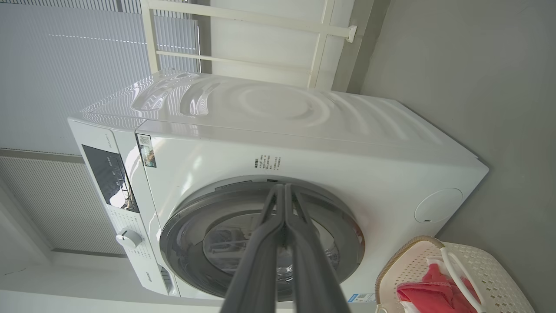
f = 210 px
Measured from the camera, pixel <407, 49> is 75.4 centimeters away.
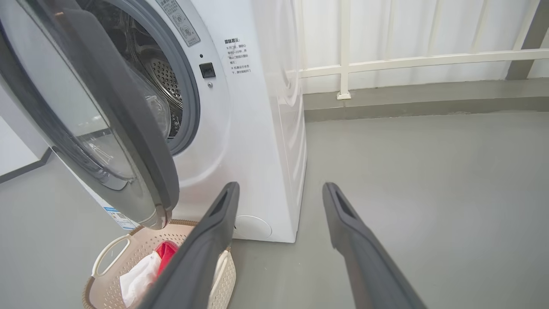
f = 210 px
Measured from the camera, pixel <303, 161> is 74.8 centimeters away.
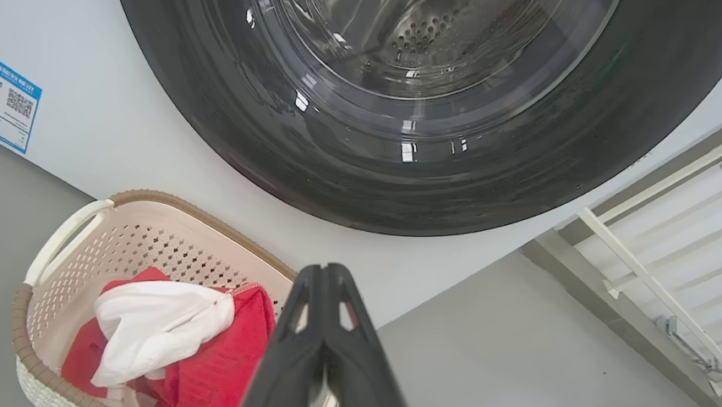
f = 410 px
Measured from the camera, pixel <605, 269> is 168.9 centimeters away.
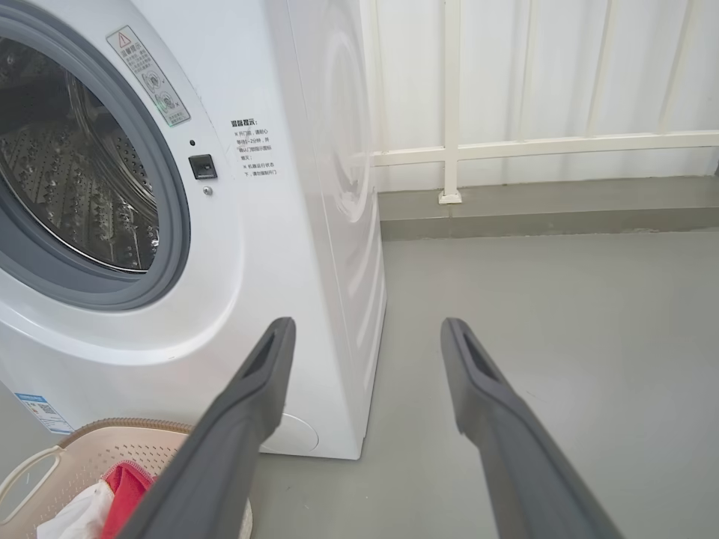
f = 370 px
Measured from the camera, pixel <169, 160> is 35.4 centimeters away.
